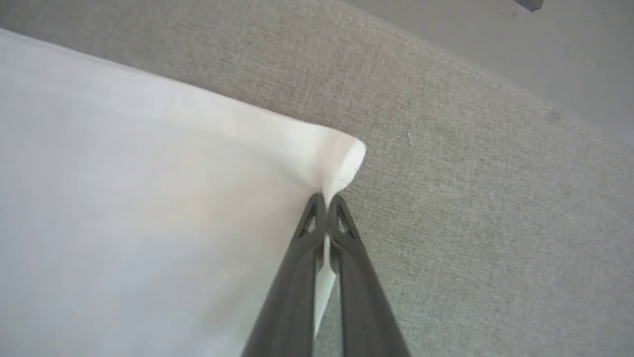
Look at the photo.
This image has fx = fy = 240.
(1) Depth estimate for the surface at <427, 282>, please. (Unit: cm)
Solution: 11.2 centimetres
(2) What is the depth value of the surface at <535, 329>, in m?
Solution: 0.116 metres
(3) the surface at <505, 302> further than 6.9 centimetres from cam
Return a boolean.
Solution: true
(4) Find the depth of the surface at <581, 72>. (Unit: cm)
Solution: 48.0 centimetres
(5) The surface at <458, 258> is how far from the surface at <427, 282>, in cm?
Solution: 1.9 centimetres
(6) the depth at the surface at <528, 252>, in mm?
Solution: 120 millimetres
